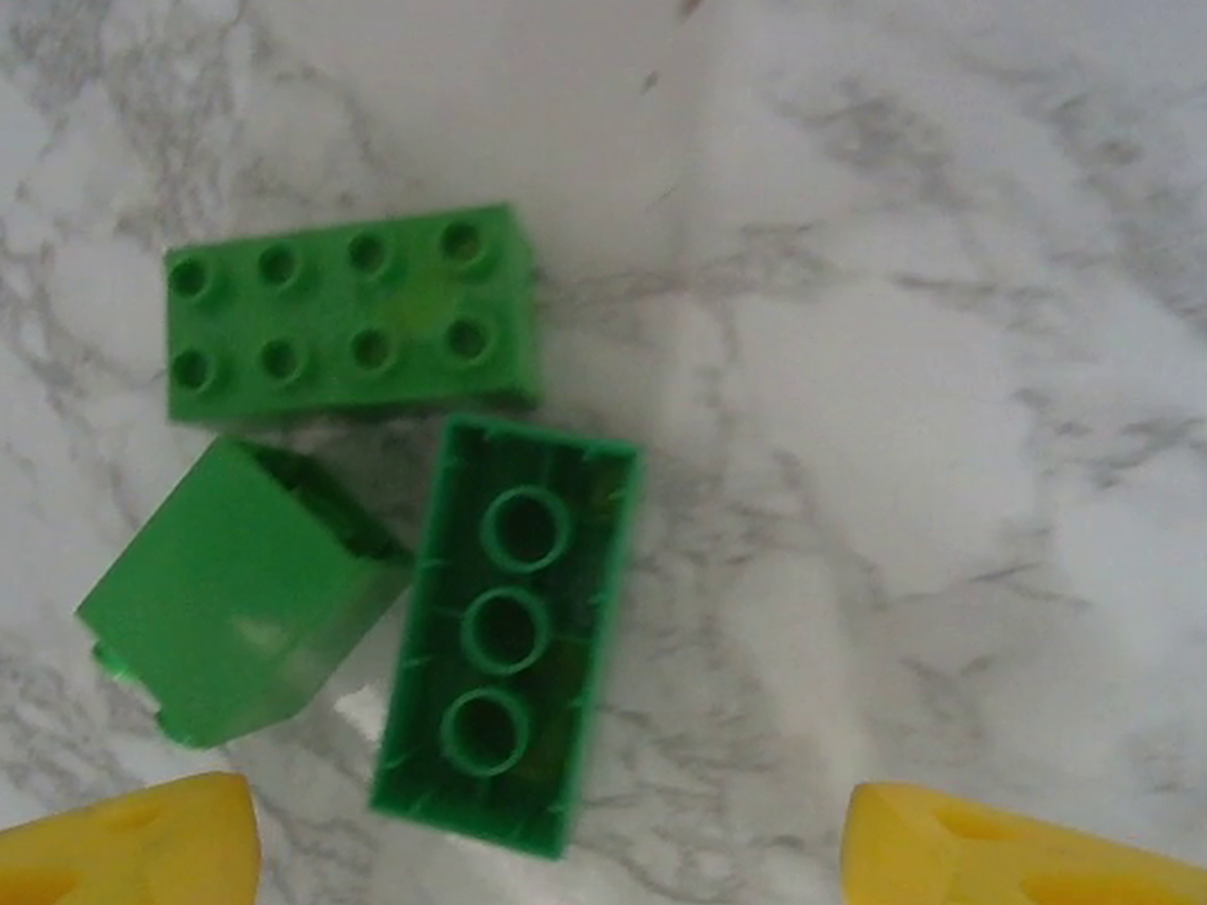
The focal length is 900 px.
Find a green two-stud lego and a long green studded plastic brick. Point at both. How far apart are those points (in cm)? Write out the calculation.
Green two-stud lego: at (260, 571), depth ≈ 13.6 cm
Long green studded plastic brick: at (405, 310), depth ≈ 14.7 cm
Difference in the image plane ≈ 4.7 cm
Depth difference = 14.7 - 13.6 = 1.1 cm
Straight-line distance = √(difference in the image plane² + depth difference²) = √(4.7² + 1.1²) = 4.8 cm
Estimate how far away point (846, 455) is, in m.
0.152
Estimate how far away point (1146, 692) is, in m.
0.141
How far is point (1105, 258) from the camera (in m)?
0.147
